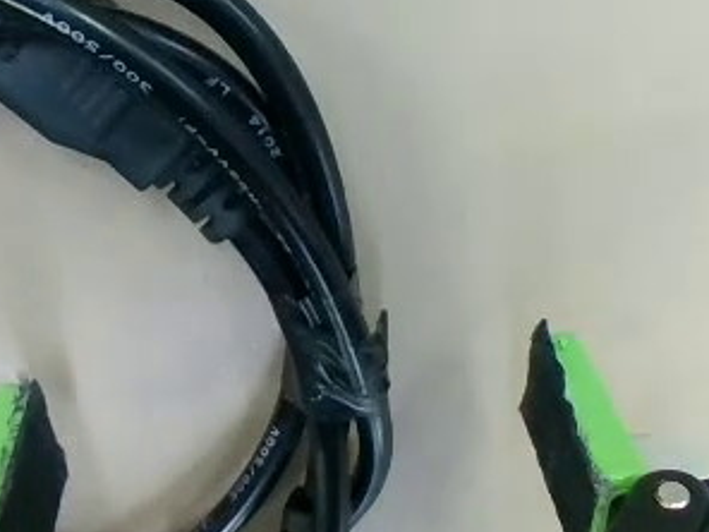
(1) I need to know if point (x=283, y=137) is closer than 20 centimetres to the camera.
Solution: Yes.
(2) How far away does point (x=44, y=212) sit from the point where this was shot, in centimetres?
Solution: 14.7 centimetres.
(3) Which one is closer to the lens, point (x=616, y=506) or point (x=20, y=389), in this image?
Solution: Point (x=616, y=506).
(4) Find the depth of point (x=379, y=200). In centimetres, please.
Solution: 15.4 centimetres.
(5) Tell me how far it is between point (x=480, y=236) and point (x=20, y=389). In centimetres, please.
Solution: 8.6 centimetres.
(6) What's the depth to point (x=480, y=236), in centimetres?
Solution: 16.0 centimetres.
